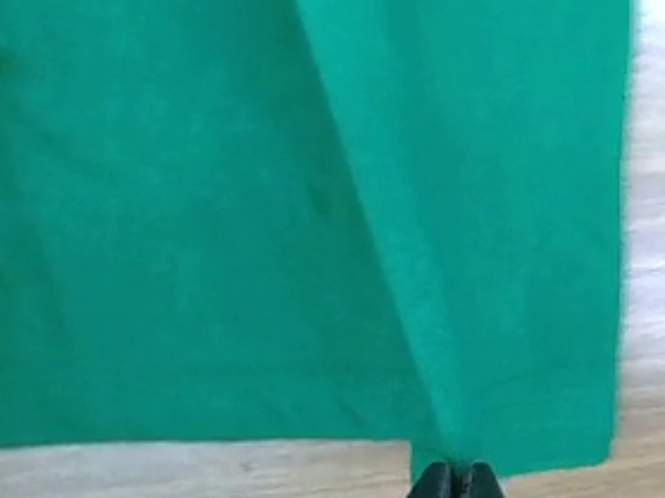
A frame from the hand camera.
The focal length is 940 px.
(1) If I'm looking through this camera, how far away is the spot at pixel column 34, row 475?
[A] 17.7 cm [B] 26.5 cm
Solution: [B] 26.5 cm
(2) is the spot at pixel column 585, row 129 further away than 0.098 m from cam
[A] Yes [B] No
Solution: [A] Yes
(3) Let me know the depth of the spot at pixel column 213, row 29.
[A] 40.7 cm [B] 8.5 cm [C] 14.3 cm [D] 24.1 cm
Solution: [D] 24.1 cm
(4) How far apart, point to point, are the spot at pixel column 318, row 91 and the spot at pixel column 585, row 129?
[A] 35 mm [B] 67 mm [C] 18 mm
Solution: [B] 67 mm
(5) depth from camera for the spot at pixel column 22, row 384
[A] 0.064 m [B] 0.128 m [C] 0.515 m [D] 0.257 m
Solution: [D] 0.257 m
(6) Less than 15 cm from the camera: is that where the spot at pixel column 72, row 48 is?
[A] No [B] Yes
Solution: [A] No
